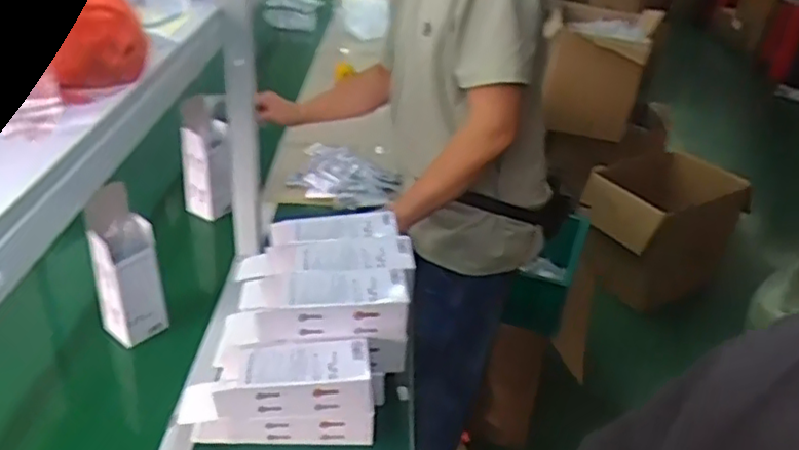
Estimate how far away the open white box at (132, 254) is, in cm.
101.1
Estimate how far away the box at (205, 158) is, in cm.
131.0
